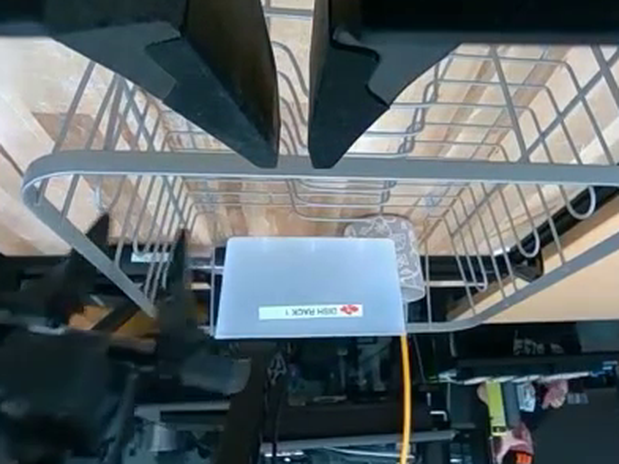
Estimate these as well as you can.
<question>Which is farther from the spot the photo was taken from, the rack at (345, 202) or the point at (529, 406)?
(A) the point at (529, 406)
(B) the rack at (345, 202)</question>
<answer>(A) the point at (529, 406)</answer>
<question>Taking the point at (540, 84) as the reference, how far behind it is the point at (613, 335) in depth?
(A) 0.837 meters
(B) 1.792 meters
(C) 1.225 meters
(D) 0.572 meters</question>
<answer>(B) 1.792 meters</answer>
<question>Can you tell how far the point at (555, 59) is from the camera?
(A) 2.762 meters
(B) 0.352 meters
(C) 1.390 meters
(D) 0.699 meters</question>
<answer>(B) 0.352 meters</answer>
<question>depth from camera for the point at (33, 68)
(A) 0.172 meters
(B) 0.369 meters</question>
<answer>(B) 0.369 meters</answer>
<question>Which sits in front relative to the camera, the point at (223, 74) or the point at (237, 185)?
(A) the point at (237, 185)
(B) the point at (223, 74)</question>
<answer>(B) the point at (223, 74)</answer>
